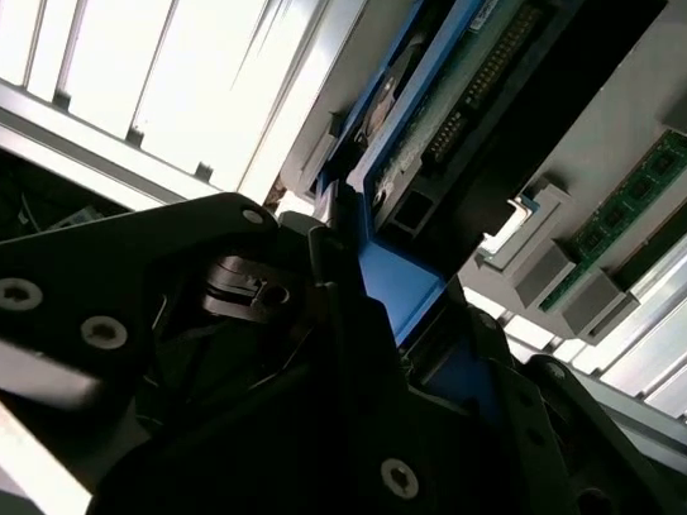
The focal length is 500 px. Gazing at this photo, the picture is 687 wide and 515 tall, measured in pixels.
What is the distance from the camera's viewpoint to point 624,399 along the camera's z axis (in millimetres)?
341

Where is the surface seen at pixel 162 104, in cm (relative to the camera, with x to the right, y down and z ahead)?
(-9.3, -7.9, 25.6)

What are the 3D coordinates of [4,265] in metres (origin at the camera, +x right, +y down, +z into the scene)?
(-0.048, 0.001, 0.069)

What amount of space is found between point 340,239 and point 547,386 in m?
0.06

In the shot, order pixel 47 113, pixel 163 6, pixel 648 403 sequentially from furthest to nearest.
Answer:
pixel 648 403 → pixel 47 113 → pixel 163 6

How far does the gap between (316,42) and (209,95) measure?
0.06 m

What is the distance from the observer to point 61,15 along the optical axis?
238 mm

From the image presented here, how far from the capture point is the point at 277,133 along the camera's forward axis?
0.26 m

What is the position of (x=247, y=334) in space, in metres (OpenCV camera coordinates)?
(-0.021, 0.017, 0.108)

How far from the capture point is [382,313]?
9.9 cm

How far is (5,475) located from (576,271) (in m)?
0.26

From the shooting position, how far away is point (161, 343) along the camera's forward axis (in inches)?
3.68

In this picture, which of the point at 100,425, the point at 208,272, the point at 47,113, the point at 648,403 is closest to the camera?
the point at 100,425

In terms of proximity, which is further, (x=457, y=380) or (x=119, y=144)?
(x=119, y=144)

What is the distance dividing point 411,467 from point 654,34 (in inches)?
9.72

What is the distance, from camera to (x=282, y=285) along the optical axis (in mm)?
108

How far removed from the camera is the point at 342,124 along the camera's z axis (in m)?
0.25

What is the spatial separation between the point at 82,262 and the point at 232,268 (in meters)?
0.03

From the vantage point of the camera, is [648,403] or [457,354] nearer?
[457,354]

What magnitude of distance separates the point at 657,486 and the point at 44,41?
11.63 inches

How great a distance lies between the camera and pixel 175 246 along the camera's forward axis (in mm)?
91

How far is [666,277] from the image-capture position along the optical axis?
29.5 centimetres

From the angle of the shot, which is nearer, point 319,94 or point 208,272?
point 208,272
